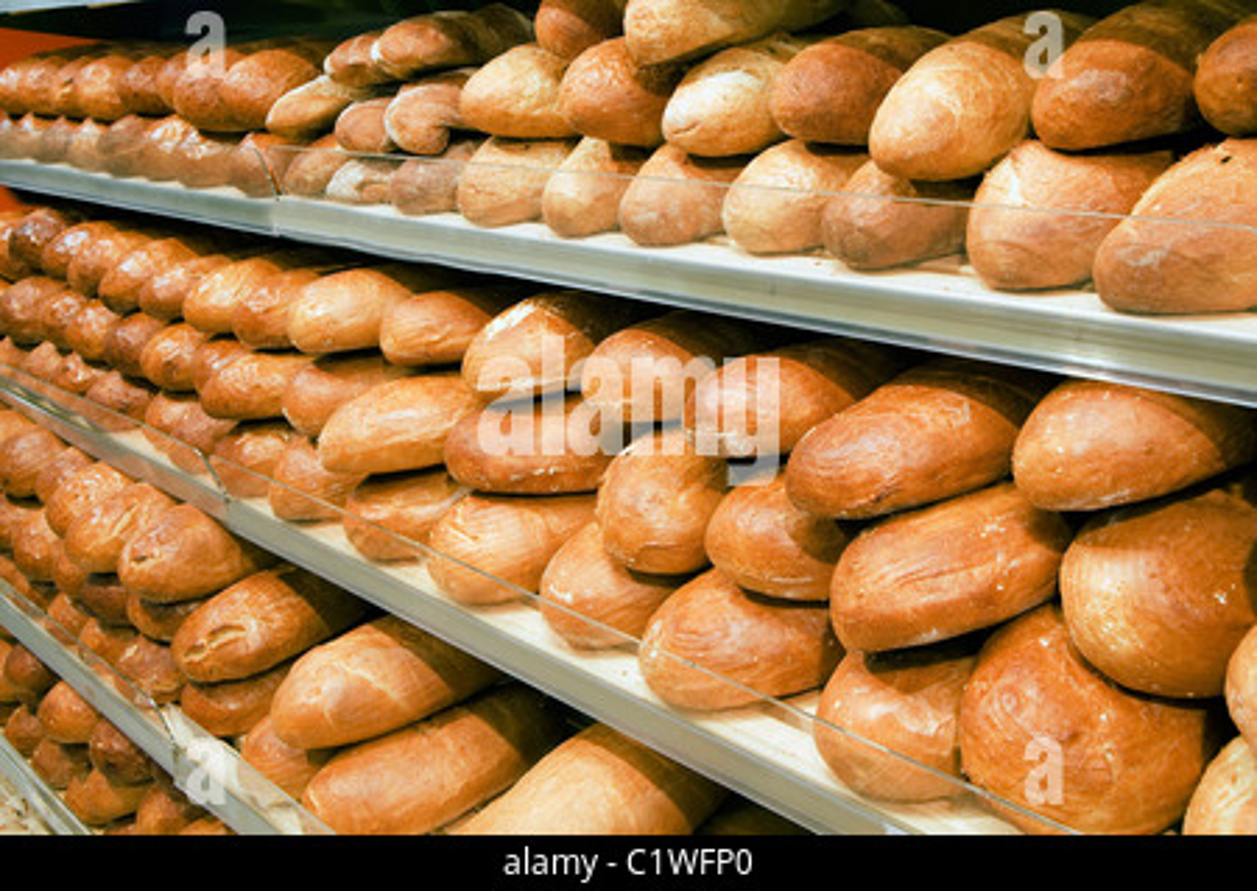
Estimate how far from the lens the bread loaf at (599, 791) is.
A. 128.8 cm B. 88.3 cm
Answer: A
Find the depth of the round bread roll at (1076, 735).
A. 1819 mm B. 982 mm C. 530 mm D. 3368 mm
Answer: B
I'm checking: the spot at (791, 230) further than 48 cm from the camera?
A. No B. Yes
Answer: B
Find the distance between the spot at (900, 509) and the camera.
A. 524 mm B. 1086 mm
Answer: B
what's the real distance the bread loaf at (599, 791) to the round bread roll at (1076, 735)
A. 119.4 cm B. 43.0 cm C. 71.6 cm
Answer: B
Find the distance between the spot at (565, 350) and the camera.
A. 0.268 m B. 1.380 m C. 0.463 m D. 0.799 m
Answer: B
